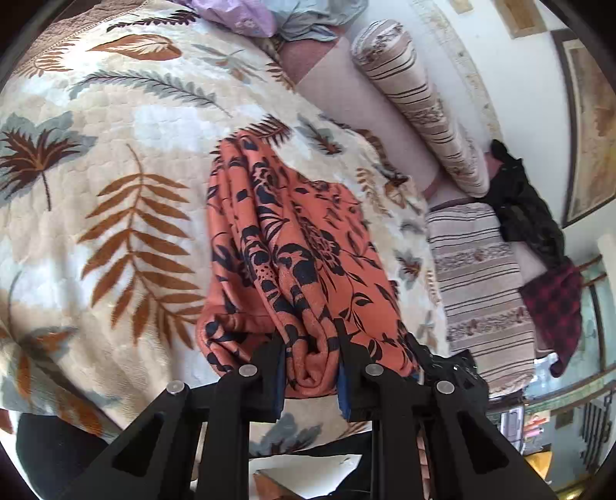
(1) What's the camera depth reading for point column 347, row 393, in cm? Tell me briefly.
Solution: Point column 347, row 393 sits about 7.2 centimeters away.
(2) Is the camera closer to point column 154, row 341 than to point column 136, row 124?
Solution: yes
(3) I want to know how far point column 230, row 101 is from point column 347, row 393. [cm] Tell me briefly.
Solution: I'd say 38.0 centimeters.
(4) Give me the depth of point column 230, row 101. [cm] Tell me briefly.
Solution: About 28.1 centimeters.
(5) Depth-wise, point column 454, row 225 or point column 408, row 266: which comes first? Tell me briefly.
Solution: Point column 408, row 266, I think.
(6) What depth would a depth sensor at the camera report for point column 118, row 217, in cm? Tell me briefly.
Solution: Roughly 13.6 centimeters from the viewpoint.
